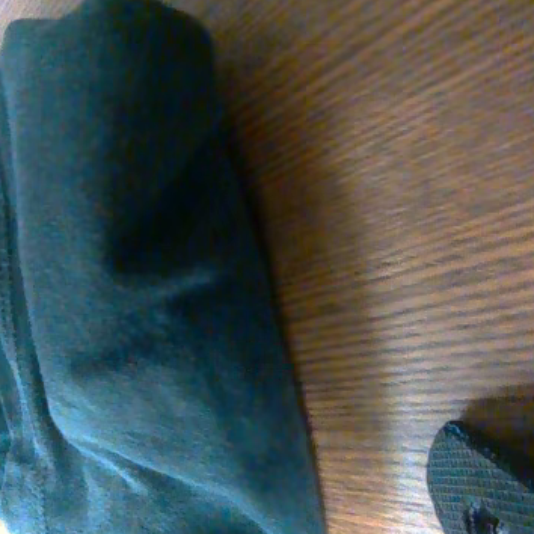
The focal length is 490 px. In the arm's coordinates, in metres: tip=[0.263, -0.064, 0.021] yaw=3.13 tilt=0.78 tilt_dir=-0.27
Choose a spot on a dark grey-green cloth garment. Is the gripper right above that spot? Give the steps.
Dark grey-green cloth garment: pixel (74, 309)
Going straight down, the gripper lands at: (273, 402)
Gap right in the image ≈ -0.032 m
Gap up in the image ≈ 0.022 m
Image right, in the arm's axes = (cos(yaw), sin(yaw)) = (cos(3.13), sin(3.13)) = (-1.000, 0.012)
Image up, in the arm's axes = (-sin(yaw), cos(yaw)) = (-0.012, -1.000)
Move = gap right × image right + gap up × image up = -0.032 × (-1.000, 0.012) + 0.022 × (-0.012, -1.000) = (0.032, -0.022) m
Goal = tip + move = (0.263, -0.064) + (0.032, -0.022) = (0.295, -0.086) m
Length of the move = √(0.032² + (-0.022)²) = 0.039 m
Lined up (within 0.02 m)? 0.039 ≥ 0.02, so no
